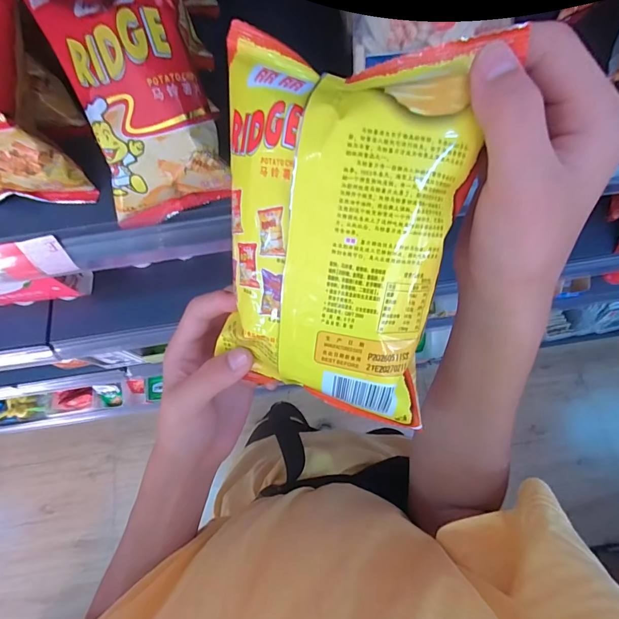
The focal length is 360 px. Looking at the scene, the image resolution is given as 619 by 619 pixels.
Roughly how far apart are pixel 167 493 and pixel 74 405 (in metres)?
1.16

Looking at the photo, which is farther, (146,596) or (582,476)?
(582,476)

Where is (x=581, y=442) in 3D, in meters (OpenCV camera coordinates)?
(0.988, 0.484, 1.316)

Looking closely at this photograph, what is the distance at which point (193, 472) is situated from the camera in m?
0.26

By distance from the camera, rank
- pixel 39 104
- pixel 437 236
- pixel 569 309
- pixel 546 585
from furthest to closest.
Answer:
1. pixel 569 309
2. pixel 39 104
3. pixel 546 585
4. pixel 437 236

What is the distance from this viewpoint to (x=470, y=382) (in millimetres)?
233

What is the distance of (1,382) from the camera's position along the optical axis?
37.65 inches

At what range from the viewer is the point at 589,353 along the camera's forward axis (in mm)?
1392

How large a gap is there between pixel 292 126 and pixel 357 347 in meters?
0.10

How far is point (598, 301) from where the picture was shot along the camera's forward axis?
1.17m

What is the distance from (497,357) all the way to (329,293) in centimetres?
11.2

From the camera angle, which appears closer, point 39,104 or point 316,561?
point 316,561

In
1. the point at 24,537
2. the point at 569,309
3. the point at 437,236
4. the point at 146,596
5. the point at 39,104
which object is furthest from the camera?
the point at 24,537

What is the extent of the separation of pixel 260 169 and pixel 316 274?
0.183ft

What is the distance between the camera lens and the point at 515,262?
0.16m

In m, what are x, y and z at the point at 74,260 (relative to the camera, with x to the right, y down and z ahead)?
(-0.254, -0.053, 0.390)

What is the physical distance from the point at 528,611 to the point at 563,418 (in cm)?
145.1

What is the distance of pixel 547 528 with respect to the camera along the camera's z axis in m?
0.23

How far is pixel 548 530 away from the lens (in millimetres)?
224

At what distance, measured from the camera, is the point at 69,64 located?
29.8cm

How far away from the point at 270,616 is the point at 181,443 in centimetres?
10.8

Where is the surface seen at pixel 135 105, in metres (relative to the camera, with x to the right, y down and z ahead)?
(-0.147, -0.172, 0.306)
